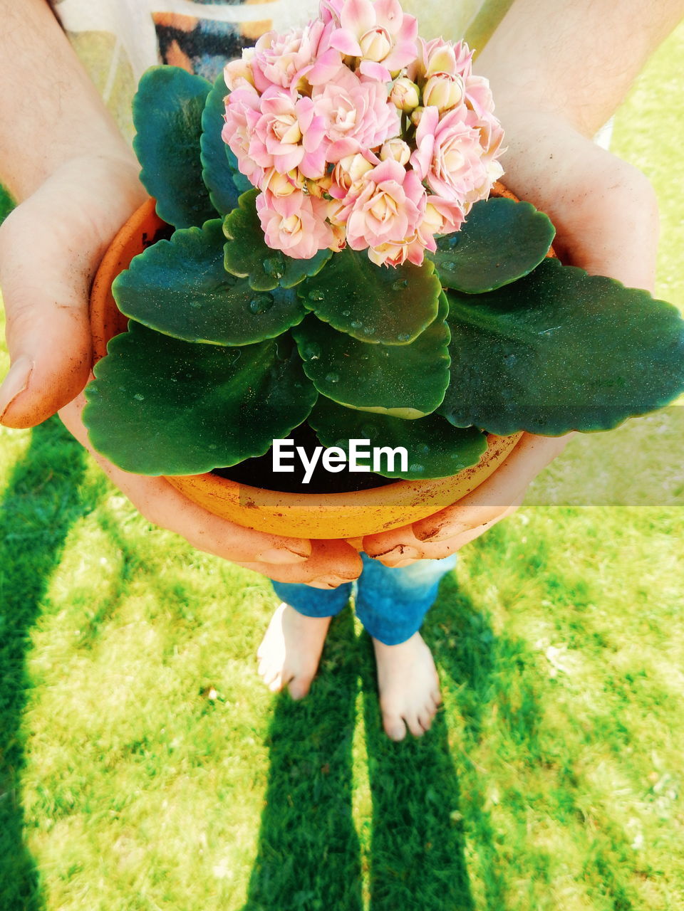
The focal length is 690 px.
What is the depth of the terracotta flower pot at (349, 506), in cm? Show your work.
Edges: (103, 258), (469, 494)
True size ≈ 16.1 cm
Size in pixels = sqrt((469 - 103)^2 + (494 - 258)^2) = 435 px
Distance from the camera = focal length * true size / size in pixels = 690 * 16.1 / 435 = 25.5 cm
